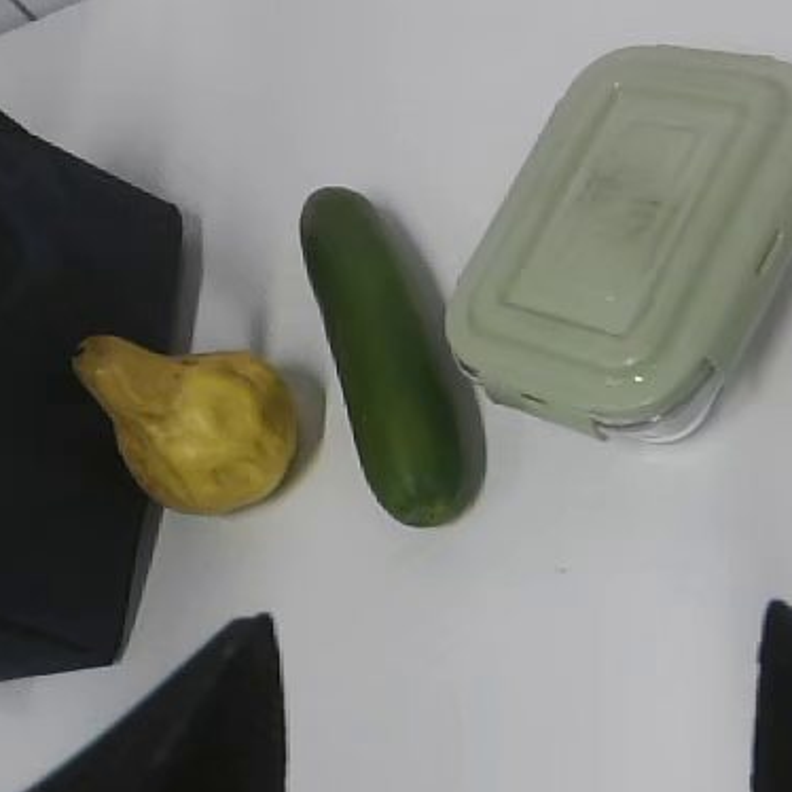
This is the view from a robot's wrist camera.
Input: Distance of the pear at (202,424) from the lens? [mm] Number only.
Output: 393
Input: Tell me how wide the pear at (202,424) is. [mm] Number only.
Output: 81
